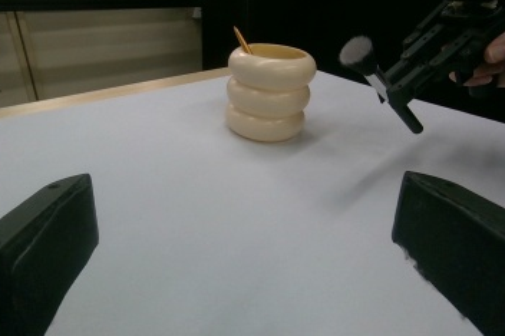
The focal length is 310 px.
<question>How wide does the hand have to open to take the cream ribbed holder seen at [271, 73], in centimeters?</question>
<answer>9cm</answer>
